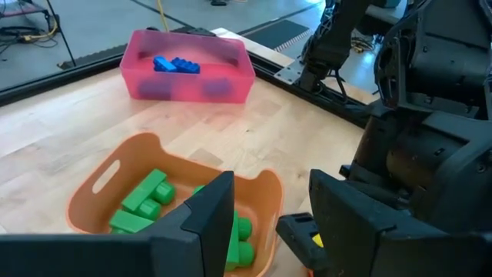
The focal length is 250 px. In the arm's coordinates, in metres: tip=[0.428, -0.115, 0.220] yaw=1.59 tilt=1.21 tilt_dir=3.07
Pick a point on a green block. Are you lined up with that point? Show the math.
Green block: at (125, 221)
Spot straight below the gripper: below the image
Offset right in the image ≈ -0.107 m
Offset up in the image ≈ 0.076 m
Image right, in the arm's axes = (cos(yaw), sin(yaw)) = (cos(1.59), sin(1.59)) = (-0.019, 1.000)
Image up, in the arm's axes = (-sin(yaw), cos(yaw)) = (-1.000, -0.019)
Move = offset right × image right + offset up × image up = -0.107 × (-0.019, 1.000) + 0.076 × (-1.000, -0.019) = (-0.074, -0.108) m
Target = tip + move = (0.428, -0.115) + (-0.074, -0.108) = (0.354, -0.223) m
Length of the move = √((-0.074)² + (-0.108)²) = 0.131 m
Lined up (within 0.02 m)? 0.131 ≥ 0.02, so no
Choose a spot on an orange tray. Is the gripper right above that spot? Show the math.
Orange tray: at (139, 156)
Spot straight below the gripper: below the image
Offset right in the image ≈ -0.118 m
Offset up in the image ≈ 0.162 m
Image right, in the arm's axes = (cos(yaw), sin(yaw)) = (cos(1.59), sin(1.59)) = (-0.019, 1.000)
Image up, in the arm's axes = (-sin(yaw), cos(yaw)) = (-1.000, -0.019)
Move = offset right × image right + offset up × image up = -0.118 × (-0.019, 1.000) + 0.162 × (-1.000, -0.019) = (-0.160, -0.121) m
Target = tip + move = (0.428, -0.115) + (-0.160, -0.121) = (0.268, -0.236) m
Length of the move = √((-0.160)² + (-0.121)²) = 0.201 m
Lined up (within 0.02 m)? 0.201 ≥ 0.02, so no
